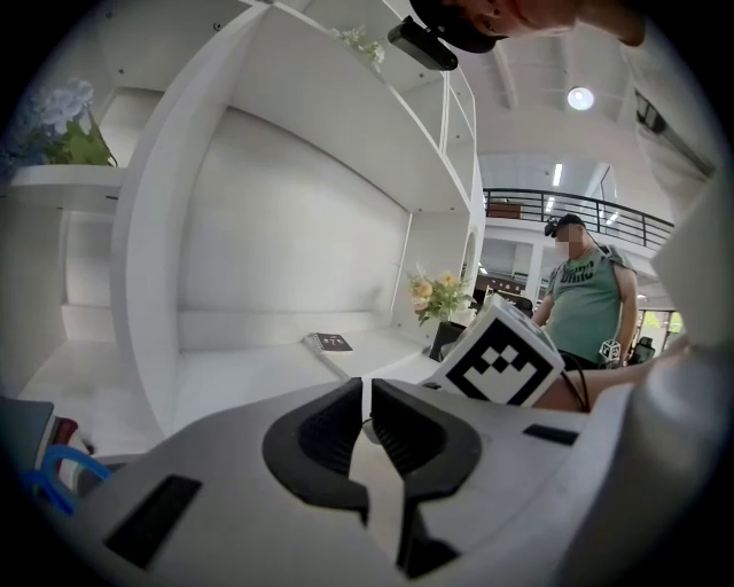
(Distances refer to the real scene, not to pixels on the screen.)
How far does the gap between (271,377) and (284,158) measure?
462 millimetres

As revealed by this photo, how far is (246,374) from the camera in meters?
0.258

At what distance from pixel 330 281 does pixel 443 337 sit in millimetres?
376

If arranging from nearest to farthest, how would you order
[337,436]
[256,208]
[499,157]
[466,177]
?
[337,436], [256,208], [466,177], [499,157]

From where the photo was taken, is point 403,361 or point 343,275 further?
point 343,275

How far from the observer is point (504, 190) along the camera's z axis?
10.785 ft

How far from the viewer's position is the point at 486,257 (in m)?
4.270

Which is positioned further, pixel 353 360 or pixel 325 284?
pixel 325 284

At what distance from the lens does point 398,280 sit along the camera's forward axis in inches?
28.59

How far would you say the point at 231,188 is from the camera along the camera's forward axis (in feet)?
0.852

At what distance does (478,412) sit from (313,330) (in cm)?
45.2

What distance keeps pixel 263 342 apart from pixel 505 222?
15.857ft

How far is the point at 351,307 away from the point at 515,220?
15.150 ft

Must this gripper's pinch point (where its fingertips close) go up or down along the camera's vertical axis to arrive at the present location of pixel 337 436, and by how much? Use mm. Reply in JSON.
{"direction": "down", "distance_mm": 18}

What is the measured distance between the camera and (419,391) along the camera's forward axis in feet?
0.280

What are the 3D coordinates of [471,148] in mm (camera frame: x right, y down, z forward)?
(405, -562, 486)

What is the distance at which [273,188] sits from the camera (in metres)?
0.320

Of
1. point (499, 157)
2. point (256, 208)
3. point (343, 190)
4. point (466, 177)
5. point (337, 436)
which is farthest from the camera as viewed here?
point (499, 157)

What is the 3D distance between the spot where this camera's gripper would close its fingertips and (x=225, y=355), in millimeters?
346

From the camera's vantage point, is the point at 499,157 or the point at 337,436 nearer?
the point at 337,436

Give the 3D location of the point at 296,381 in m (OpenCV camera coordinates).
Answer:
(-0.127, 0.159, 0.285)

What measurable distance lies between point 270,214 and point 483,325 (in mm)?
418

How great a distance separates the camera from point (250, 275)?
33.5cm

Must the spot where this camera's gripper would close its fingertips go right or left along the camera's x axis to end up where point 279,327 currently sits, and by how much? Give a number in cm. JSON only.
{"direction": "left", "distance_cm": 21.7}

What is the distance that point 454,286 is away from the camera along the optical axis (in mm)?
404

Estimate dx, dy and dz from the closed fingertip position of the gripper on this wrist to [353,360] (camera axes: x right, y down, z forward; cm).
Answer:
(-3.6, 9.7, 26.9)

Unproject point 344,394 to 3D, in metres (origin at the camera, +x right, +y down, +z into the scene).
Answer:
(-0.011, 0.053, 0.083)
